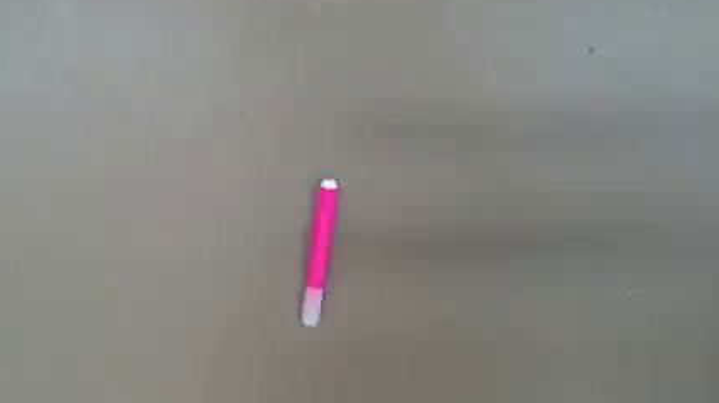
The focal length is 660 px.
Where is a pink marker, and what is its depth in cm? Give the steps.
Pixel: (328, 189)
Edge pixels: (308, 326), (331, 179)
Apparent size = sqrt((331 - 308)^2 + (326 - 179)^2) = 149 px
Real size: about 13.5 cm
Distance = focal length * real size / apparent size = 660 * 13.5 / 149 = 59.8 cm
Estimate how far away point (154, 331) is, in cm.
60.7
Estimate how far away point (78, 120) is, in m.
0.56
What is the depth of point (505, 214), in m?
0.58
